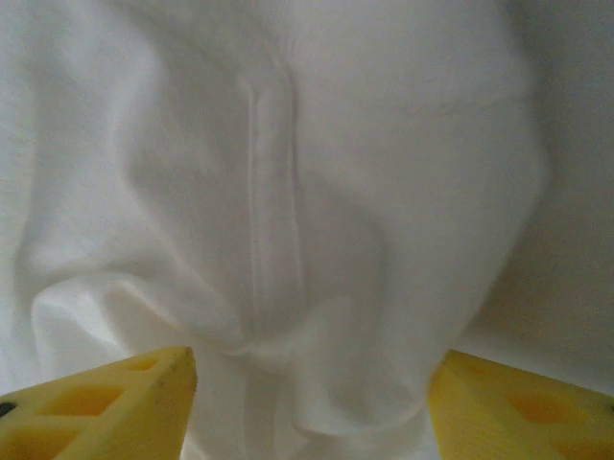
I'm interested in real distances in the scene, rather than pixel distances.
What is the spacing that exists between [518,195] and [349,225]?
0.04m

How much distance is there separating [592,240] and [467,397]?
3.7 cm

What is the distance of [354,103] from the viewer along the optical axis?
0.261 ft

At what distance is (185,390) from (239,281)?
29 mm

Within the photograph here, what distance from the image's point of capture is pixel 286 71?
84 mm

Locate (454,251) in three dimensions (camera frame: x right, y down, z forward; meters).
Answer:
(0.033, 0.005, 0.083)

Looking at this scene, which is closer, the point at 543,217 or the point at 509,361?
the point at 543,217

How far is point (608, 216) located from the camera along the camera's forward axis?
0.07 meters

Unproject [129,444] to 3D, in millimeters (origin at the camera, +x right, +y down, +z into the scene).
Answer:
(-30, 36, 63)

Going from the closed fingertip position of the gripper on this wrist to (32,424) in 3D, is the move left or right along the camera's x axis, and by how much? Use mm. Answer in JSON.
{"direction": "left", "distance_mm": 45}

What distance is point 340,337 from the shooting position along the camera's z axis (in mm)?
96

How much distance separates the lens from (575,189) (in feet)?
0.22

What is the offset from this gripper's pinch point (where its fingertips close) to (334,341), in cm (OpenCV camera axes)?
(0.6, -0.5, 0.2)

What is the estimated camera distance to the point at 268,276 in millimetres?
98

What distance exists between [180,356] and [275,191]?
0.04 meters

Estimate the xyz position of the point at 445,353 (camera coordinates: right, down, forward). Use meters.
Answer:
(0.032, 0.028, 0.086)

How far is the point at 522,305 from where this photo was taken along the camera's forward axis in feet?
0.27

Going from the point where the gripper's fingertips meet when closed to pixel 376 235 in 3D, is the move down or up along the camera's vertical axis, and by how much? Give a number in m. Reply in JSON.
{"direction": "up", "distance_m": 0.032}

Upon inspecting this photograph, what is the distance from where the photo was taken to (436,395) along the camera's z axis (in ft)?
0.29

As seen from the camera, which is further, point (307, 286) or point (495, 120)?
point (307, 286)

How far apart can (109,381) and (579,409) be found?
0.09 metres

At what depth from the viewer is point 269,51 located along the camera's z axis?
0.08m

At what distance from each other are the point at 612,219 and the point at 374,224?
0.04 m

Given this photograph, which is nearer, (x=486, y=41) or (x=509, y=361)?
(x=486, y=41)

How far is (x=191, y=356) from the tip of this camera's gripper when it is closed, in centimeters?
2.9
